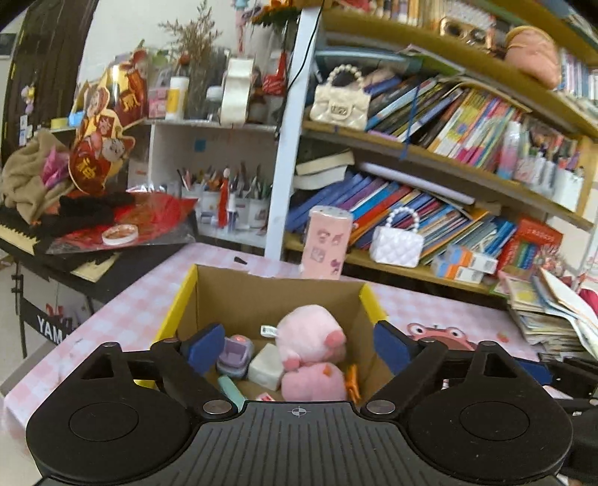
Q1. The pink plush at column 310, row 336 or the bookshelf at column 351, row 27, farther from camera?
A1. bookshelf

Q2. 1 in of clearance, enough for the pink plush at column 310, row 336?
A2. no

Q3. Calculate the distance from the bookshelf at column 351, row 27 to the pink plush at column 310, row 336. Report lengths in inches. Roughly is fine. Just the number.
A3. 26

